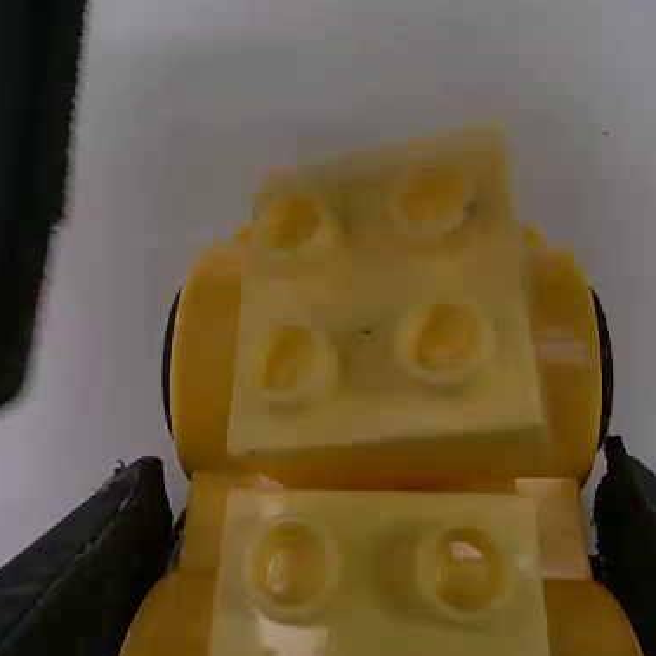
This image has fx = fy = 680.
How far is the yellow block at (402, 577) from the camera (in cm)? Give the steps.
Physical size ≈ 3.0 cm
Endpoints: (219, 577), (538, 577)
Size in pixels = 538 − 219 = 319 px
Depth = focal length × physical size / size in pixels = 680 × 3.0 / 319 = 6.4 cm
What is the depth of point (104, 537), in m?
0.07
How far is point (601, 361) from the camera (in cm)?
8.7
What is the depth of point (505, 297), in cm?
6.7
